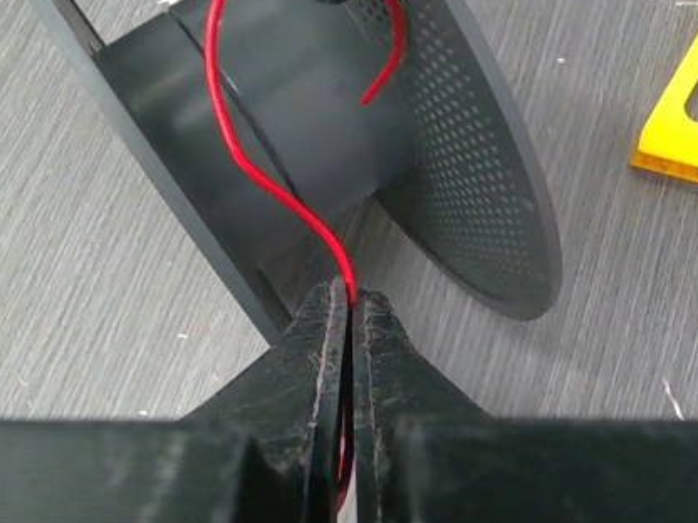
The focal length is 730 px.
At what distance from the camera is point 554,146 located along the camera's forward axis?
31.8cm

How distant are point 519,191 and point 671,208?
17.3cm

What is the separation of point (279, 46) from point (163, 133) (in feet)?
0.115

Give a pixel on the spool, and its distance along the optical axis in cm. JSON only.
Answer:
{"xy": [294, 136], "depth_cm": 18.1}

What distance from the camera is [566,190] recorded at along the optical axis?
0.313 meters

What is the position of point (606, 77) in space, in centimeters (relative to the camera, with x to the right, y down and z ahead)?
(11.8, -8.4, 32.4)

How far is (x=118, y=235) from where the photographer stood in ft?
1.067

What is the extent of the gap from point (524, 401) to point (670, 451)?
26.8cm

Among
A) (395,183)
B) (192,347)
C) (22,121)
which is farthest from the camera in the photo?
(22,121)

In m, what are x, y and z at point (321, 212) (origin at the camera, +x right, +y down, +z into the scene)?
(-0.007, -0.014, 0.198)

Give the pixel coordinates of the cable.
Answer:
(220, 99)

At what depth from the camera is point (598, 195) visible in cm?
31.0

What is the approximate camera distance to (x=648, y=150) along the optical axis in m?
0.296

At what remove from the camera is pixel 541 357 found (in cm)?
29.5

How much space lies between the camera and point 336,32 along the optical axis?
175 mm

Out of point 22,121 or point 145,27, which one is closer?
point 145,27

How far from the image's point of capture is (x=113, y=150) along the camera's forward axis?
13.25 inches

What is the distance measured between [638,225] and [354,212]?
12.1 cm

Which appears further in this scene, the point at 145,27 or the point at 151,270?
the point at 151,270
